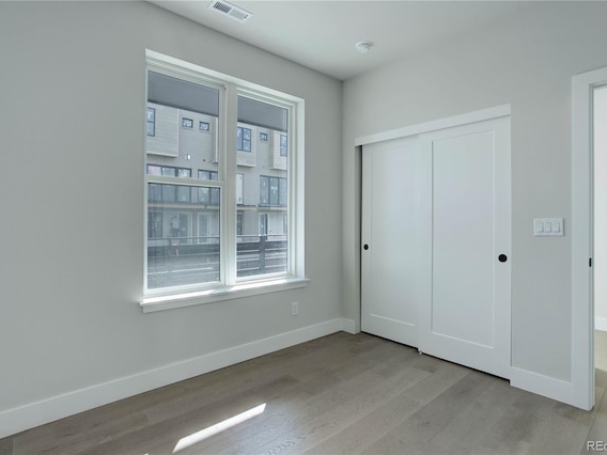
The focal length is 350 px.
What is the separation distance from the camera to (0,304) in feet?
6.75

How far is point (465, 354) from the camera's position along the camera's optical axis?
2937mm

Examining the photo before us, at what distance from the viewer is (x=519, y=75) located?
2.57m

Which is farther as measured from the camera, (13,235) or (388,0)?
(388,0)

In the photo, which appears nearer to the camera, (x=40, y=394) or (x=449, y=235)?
(x=40, y=394)

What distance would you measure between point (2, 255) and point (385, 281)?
3.10 metres

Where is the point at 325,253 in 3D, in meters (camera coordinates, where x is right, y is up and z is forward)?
(0.25, -0.29, 3.83)

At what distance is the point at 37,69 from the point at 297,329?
2.90m

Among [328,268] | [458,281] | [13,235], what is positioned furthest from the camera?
[328,268]

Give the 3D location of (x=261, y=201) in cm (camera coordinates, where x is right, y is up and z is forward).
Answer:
(-42, 26, 345)

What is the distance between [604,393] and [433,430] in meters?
1.44

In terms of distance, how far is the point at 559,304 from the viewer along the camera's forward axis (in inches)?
93.1

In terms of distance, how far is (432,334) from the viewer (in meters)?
3.18

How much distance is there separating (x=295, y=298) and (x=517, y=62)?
9.17 feet

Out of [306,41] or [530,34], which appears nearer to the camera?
[530,34]

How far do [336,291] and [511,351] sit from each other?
1827 millimetres

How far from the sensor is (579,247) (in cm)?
226

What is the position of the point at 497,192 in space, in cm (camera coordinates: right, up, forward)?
(157, 28, 273)

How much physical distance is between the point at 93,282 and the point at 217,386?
3.83ft

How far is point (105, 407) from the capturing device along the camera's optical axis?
2356mm

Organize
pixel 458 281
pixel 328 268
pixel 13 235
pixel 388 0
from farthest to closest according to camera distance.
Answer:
1. pixel 328 268
2. pixel 458 281
3. pixel 388 0
4. pixel 13 235

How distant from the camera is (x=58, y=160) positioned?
224 cm

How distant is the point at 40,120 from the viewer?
2.18 meters
